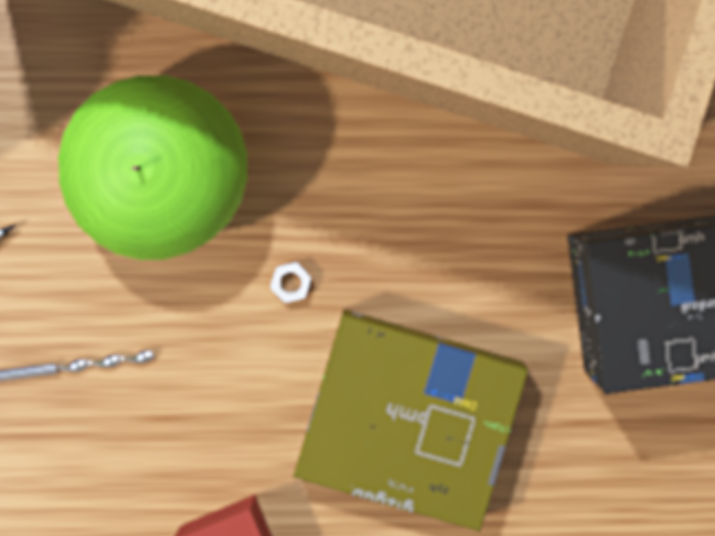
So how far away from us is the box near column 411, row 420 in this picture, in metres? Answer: Looks like 0.632 m.
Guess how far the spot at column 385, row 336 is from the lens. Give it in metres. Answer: It's 0.629 m away.
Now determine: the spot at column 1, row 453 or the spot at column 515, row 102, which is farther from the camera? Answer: I think the spot at column 1, row 453.
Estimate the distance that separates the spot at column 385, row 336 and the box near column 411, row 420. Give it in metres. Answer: Approximately 0.040 m.
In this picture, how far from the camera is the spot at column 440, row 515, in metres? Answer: The depth is 0.635 m.
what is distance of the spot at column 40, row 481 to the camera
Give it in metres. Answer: Somewhere near 0.665 m.
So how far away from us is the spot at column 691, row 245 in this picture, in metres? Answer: Approximately 0.584 m.
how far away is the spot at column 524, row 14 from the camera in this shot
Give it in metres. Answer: Around 0.640 m.
